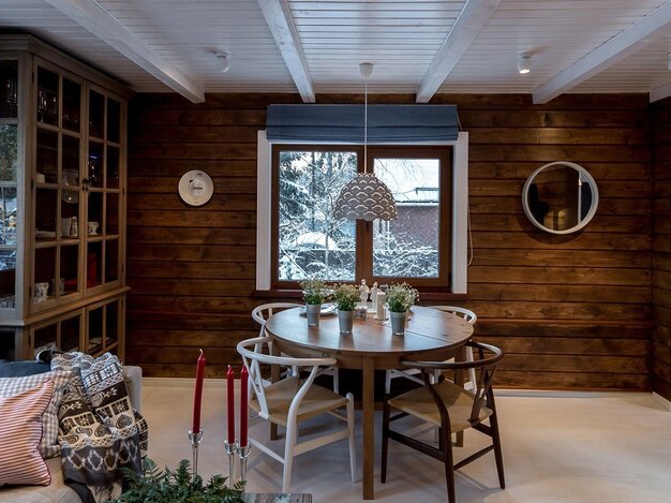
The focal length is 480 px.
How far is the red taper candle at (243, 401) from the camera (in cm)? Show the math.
Endpoints: (244, 364), (243, 449)
Actual size: about 21.9 cm
Apparent size = sqrt((244 - 243)^2 + (449 - 364)^2) = 85 px
Distance from the camera = focal length * actual size / apparent size = 480 * 21.9 / 85 = 123.7 cm
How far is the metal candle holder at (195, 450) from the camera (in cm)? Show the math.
Endpoints: (195, 431), (195, 474)
Actual size: about 11.1 cm
Apparent size = 474 - 431 = 43 px
Distance from the camera = focal length * actual size / apparent size = 480 * 11.1 / 43 = 123.9 cm
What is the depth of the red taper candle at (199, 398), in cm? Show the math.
Endpoints: (202, 350), (195, 434)
Actual size: about 21.6 cm
Apparent size = sqrt((202 - 195)^2 + (434 - 350)^2) = 84 px
Distance from the camera = focal length * actual size / apparent size = 480 * 21.6 / 84 = 123.4 cm
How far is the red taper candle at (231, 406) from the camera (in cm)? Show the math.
Endpoints: (231, 366), (230, 445)
Actual size: about 20.3 cm
Apparent size = sqrt((231 - 230)^2 + (445 - 366)^2) = 79 px
Distance from the camera = focal length * actual size / apparent size = 480 * 20.3 / 79 = 123.3 cm
